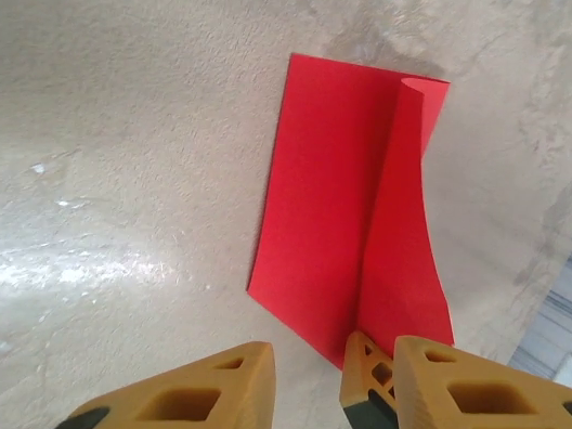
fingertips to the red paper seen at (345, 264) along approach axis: 11 centimetres
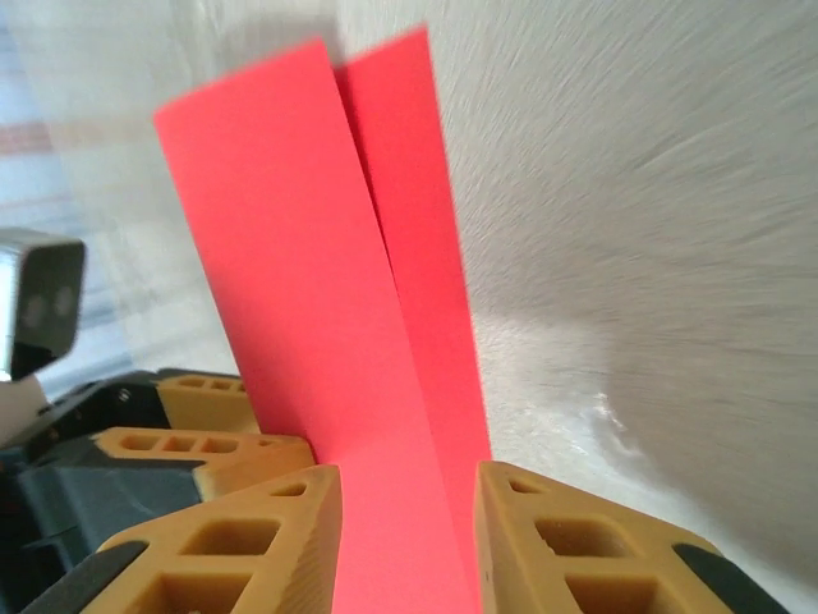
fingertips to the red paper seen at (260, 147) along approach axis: 7 centimetres
